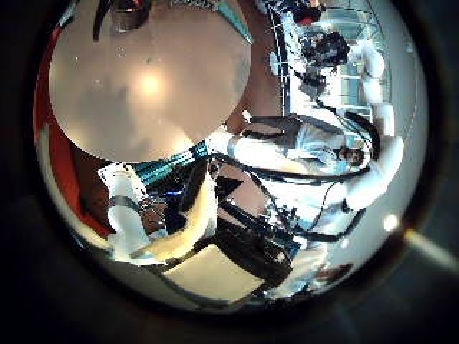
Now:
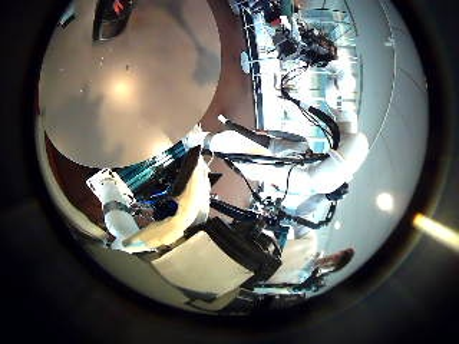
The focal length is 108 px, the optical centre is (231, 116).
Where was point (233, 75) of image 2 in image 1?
[260, 76]
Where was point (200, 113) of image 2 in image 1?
[225, 114]
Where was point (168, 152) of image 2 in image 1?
[189, 151]
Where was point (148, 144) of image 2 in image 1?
[168, 142]
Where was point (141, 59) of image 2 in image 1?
[164, 53]
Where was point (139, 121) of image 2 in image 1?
[160, 117]
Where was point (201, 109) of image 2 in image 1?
[227, 110]
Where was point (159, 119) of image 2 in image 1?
[182, 117]
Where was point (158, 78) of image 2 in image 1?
[183, 74]
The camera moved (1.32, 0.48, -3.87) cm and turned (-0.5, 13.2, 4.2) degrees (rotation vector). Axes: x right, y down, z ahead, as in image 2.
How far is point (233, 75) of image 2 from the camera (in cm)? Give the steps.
Same point in image 1: (260, 76)
Lens distortion: small
Without the rotation = (260, 76) rotated by (0.5, -13.2, -4.2) degrees = (232, 75)
Disparity in x = 232 - 233 = -1 px, too small to triangulate
Depth by eye ≈ 221.8 cm
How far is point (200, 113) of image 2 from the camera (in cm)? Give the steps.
Same point in image 1: (225, 114)
Lens distortion: small
Without the rotation = (225, 114) rotated by (0.5, -13.2, -4.2) degrees = (199, 114)
Disparity in x = 199 - 200 = -1 px, too small to triangulate
Depth by eye ≈ 48.1 cm
